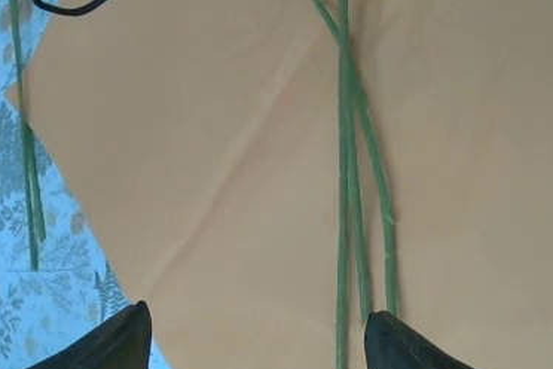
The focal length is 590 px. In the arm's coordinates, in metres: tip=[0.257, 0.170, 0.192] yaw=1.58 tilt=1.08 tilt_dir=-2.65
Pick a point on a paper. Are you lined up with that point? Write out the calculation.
Paper: pixel (546, 39)
Going straight down, the gripper lands at: (504, 294)
Gap right in the image ≈ 0.021 m
Gap up in the image ≈ 0.119 m
Image right, in the arm's axes = (cos(yaw), sin(yaw)) = (cos(1.58), sin(1.58)) = (-0.009, 1.000)
Image up, in the arm's axes = (-sin(yaw), cos(yaw)) = (-1.000, -0.009)
Move = gap right × image right + gap up × image up = 0.021 × (-0.009, 1.000) + 0.119 × (-1.000, -0.009) = (-0.119, 0.020) m
Goal = tip + move = (0.257, 0.170) + (-0.119, 0.020) = (0.138, 0.190) m
Length of the move = √((-0.119)² + 0.020²) = 0.121 m
Lined up (within 0.02 m)? 0.121 ≥ 0.02, so no
